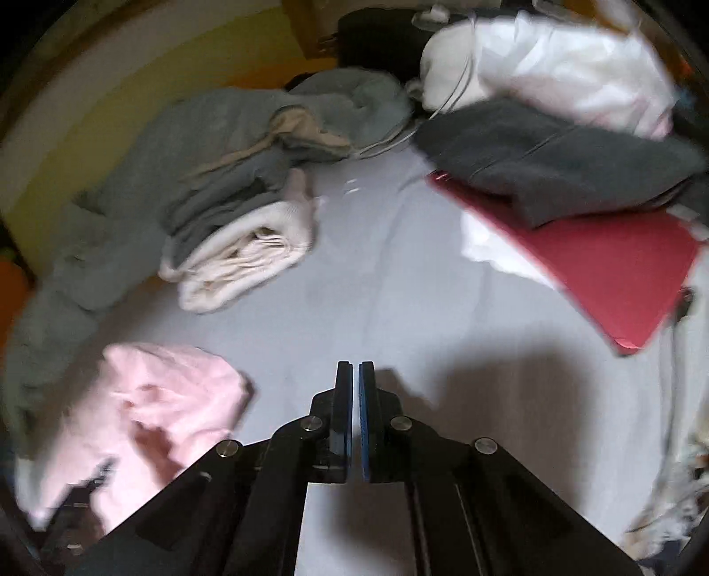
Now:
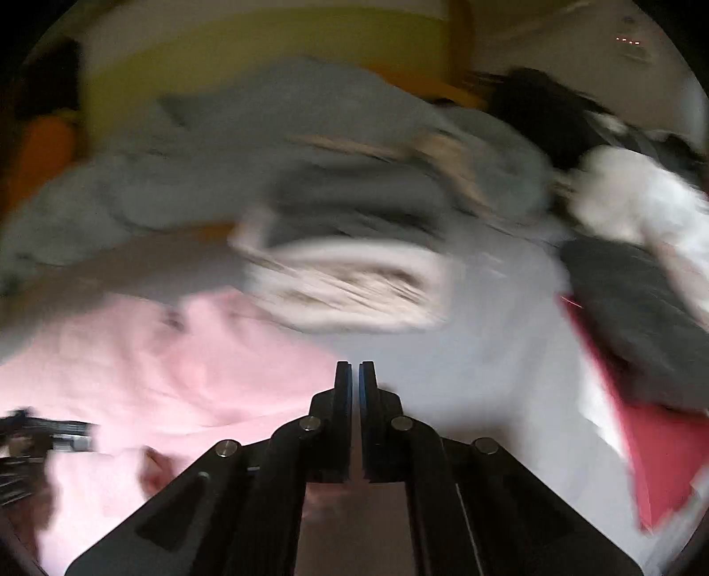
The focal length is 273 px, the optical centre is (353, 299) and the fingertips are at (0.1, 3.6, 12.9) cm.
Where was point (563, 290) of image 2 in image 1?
[430, 170]
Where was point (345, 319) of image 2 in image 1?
[245, 283]
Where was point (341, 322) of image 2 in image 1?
[243, 287]
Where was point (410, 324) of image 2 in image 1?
[286, 263]
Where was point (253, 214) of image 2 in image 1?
[164, 248]
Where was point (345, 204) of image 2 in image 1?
[205, 206]
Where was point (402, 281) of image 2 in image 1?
[265, 235]
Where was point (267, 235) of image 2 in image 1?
[172, 256]
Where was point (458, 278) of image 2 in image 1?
[319, 211]
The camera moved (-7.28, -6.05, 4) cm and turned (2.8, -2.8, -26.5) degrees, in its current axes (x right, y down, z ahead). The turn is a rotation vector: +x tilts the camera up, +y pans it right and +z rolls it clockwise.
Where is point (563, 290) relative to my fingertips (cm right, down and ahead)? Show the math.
In image 1: (430, 170)
Lens distortion: too large to triangulate
Estimated depth ~ 21.4 cm
Right of the camera ~ 21.0 cm
Down from the camera ~ -0.9 cm
From the fingertips = (right, down, depth) - fingertips = (21.0, -0.9, 21.4) - (0.1, 3.6, 12.9) = (20.9, -4.5, 8.5) cm
Would closing now pinch that exact spot? no
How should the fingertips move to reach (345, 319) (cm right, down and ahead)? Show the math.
In image 1: (245, 283)
Lens distortion: too large to triangulate
Estimated depth ~ 21.2 cm
Right of the camera = (x - centre x) * depth / focal length = (345 - 353) * 21.2 / 273 = -0.6 cm
Down from the camera = (y - centre y) * depth / focal length = (319 - 299) * 21.2 / 273 = 1.6 cm
From the fingertips = (right, down, depth) - fingertips = (-0.6, 1.6, 21.2) - (0.1, 3.6, 12.9) = (-0.7, -2.0, 8.3) cm
Would closing now pinch that exact spot? no
